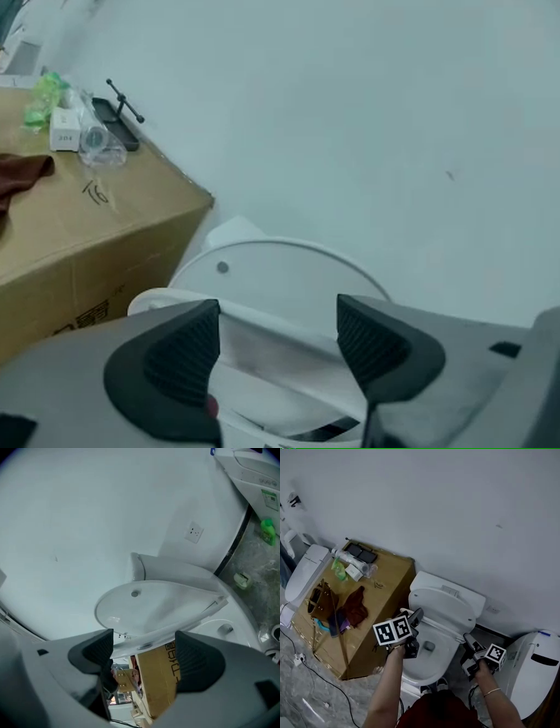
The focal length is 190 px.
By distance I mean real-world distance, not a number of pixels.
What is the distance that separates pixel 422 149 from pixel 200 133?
1.646 ft

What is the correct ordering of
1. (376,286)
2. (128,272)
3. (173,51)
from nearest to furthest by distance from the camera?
(376,286) → (128,272) → (173,51)

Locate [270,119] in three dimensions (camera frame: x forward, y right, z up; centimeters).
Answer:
(36.8, -2.1, 22.3)

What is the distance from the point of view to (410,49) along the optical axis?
25.5cm

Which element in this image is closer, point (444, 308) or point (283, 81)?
point (283, 81)

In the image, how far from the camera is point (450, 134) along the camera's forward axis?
290mm

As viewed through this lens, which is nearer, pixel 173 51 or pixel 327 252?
pixel 327 252

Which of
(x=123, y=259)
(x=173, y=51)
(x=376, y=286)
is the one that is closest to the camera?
(x=376, y=286)

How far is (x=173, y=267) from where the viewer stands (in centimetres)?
50.2

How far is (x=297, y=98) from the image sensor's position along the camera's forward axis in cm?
34.3

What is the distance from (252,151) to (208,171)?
12.3 centimetres

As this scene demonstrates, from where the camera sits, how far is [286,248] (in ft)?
0.666

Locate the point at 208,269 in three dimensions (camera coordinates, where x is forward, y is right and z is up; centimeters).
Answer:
(22.2, -8.7, -5.7)

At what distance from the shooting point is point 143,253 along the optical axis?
314 mm

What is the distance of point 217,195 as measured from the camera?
44.7cm

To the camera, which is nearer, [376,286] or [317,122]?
[376,286]

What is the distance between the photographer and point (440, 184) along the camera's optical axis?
0.325 metres

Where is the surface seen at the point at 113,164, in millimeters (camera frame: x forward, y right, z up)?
(308, -346, 117)

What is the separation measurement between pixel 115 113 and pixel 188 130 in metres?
0.254

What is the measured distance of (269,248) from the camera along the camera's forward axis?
0.206 meters

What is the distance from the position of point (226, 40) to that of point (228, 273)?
51.6 centimetres

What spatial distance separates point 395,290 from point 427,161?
1.013 ft

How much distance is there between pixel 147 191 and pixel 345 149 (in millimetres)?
405
